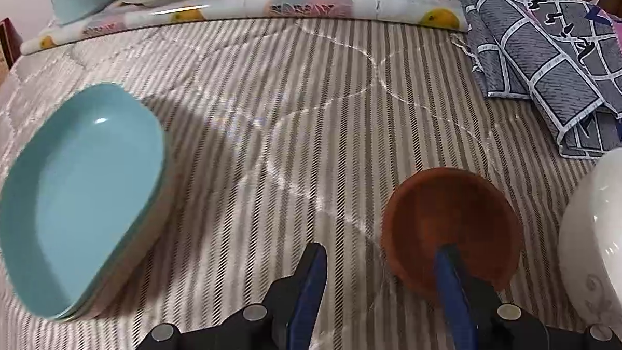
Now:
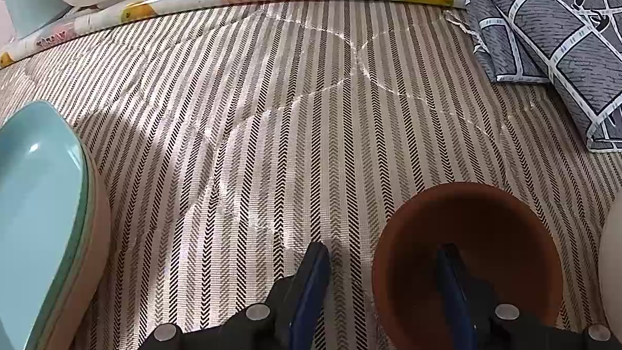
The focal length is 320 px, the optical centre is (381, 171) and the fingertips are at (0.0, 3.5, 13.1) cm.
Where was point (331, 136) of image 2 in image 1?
[354, 132]
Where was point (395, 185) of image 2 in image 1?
[402, 172]
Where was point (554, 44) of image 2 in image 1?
[534, 68]
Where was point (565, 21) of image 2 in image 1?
[544, 50]
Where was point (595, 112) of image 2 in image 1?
[562, 124]
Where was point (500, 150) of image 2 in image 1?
[486, 151]
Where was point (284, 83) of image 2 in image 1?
[318, 88]
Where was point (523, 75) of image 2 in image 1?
[510, 92]
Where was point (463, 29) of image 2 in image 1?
[464, 51]
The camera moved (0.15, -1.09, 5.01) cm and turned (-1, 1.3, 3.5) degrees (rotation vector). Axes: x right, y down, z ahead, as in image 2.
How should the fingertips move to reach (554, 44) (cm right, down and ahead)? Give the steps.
Same point in image 1: (534, 68)
Lens distortion: too large to triangulate
Depth ≈ 15.2 cm
Right of the camera ≈ 9.9 cm
Down from the camera ≈ -7.2 cm
From the fingertips = (right, down, depth) − fingertips = (9.9, -7.2, 15.2) − (0.0, 3.5, 13.1) = (9.9, -10.7, 2.1) cm
Between the fingers? no
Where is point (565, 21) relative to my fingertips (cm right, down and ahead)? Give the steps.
Same point in image 1: (544, 50)
Lens distortion: too large to triangulate
Depth ≈ 14.6 cm
Right of the camera ≈ 10.5 cm
Down from the camera ≈ -8.6 cm
From the fingertips = (right, down, depth) − fingertips = (10.5, -8.6, 14.6) − (0.0, 3.5, 13.1) = (10.5, -12.1, 1.5) cm
Between the fingers? no
